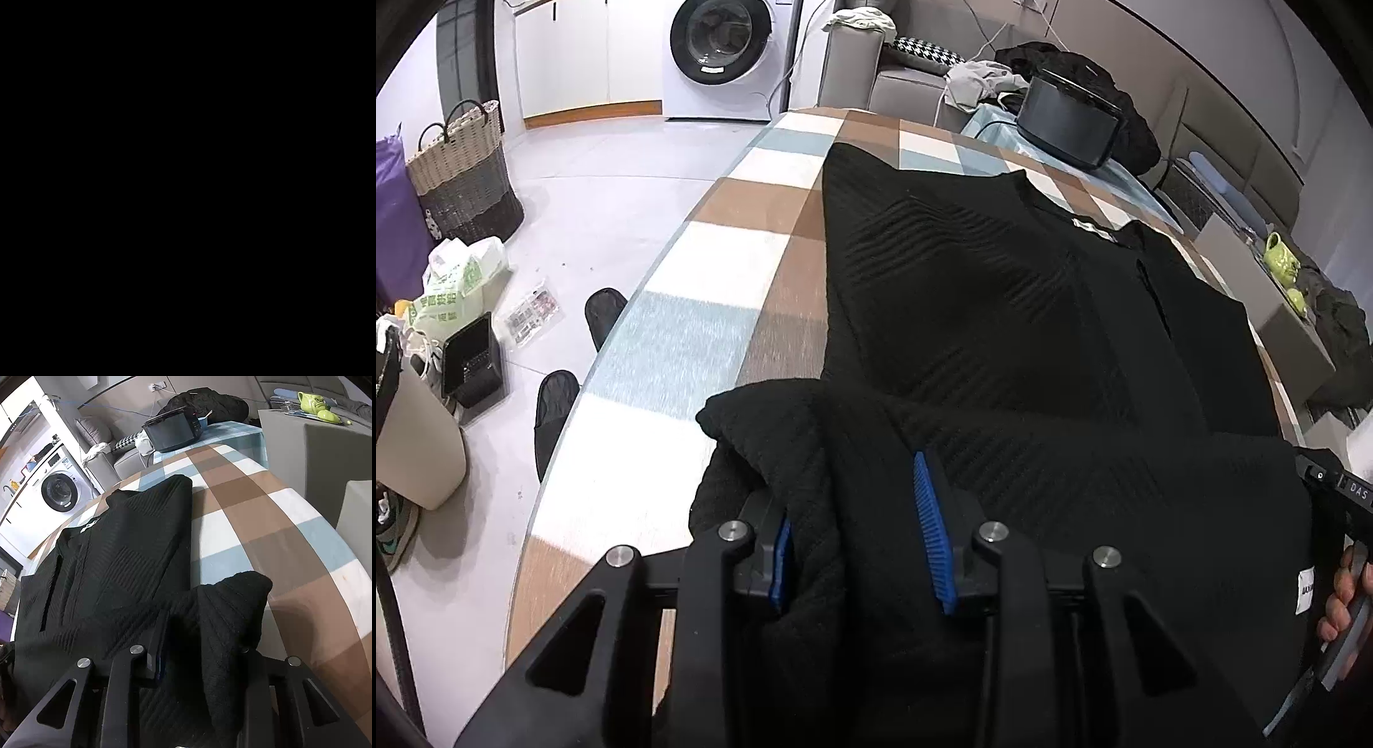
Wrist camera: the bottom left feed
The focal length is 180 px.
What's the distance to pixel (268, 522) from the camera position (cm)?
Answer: 17.2cm, roughly.
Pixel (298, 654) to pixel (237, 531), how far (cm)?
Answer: Close to 13.2cm.
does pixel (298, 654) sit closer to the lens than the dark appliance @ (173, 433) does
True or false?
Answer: True.
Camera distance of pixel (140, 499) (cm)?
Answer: Depth: 25.7cm.
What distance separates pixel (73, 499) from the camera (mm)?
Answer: 1573mm from the camera.
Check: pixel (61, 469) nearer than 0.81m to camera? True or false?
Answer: False.
